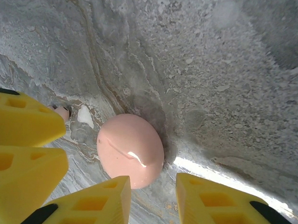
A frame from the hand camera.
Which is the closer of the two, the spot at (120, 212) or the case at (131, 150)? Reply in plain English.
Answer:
The spot at (120, 212) and the case at (131, 150) differ in depth, and the closer of them is the spot at (120, 212).
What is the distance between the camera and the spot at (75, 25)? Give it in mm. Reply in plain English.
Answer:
The spot at (75, 25) lies at roughly 145 mm from the camera.
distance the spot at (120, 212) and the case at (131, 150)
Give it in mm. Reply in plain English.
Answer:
The spot at (120, 212) and the case at (131, 150) sit about 41 mm from each other.
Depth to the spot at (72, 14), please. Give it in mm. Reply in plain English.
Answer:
Measured from the camera, the spot at (72, 14) is 145 mm away.
